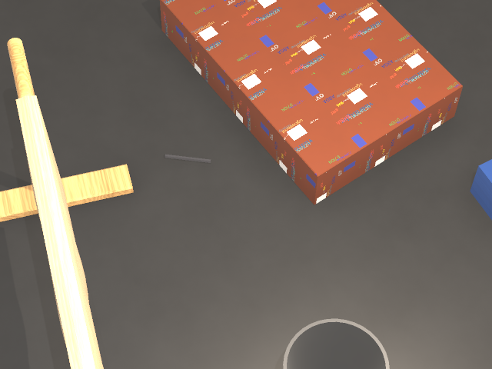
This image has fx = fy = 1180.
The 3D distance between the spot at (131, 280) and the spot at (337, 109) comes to 26.6 cm.
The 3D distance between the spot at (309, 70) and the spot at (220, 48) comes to 9.6 cm.
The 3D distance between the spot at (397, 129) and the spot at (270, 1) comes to 20.4 cm.
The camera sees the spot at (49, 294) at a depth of 113.3 cm.
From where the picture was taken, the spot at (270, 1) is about 125.6 cm away.
